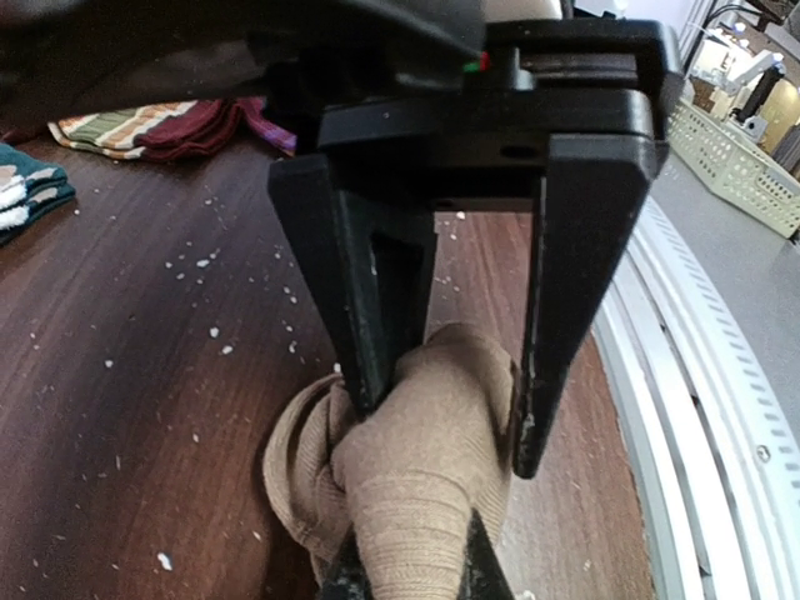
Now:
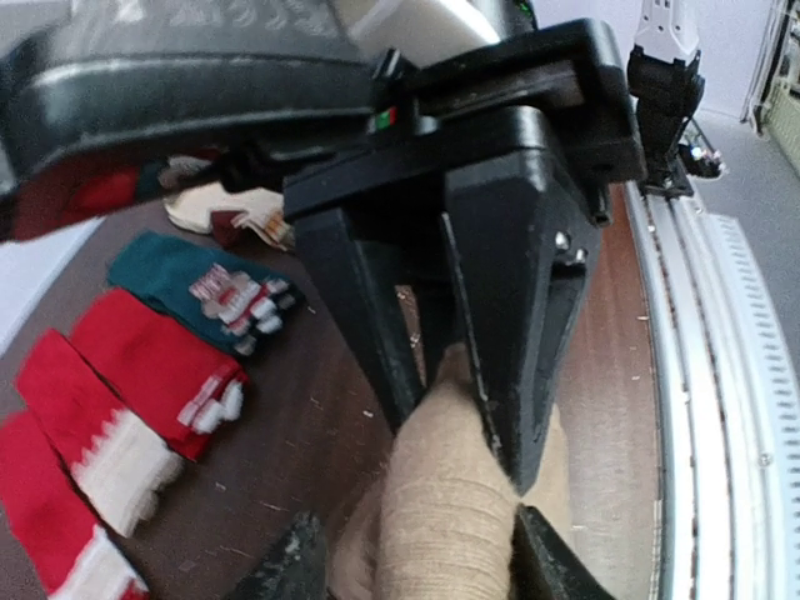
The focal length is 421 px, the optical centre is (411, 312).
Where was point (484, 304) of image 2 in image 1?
moved
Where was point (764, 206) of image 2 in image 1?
[677, 196]
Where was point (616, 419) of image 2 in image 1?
hidden
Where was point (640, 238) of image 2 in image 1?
hidden
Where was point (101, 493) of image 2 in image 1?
out of view
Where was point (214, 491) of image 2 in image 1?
out of view
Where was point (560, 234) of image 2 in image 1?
moved
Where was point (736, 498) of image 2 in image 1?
[740, 510]
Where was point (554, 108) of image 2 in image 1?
moved
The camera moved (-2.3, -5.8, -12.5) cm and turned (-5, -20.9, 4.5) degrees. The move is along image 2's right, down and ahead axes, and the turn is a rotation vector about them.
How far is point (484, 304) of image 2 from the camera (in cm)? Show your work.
In image 1: it moved, so can't triangulate
Depth by eye ≈ 8.2 cm
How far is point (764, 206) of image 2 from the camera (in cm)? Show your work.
In image 1: (677, 196)
Lens distortion: too large to triangulate
Depth by eye ≈ 37.6 cm
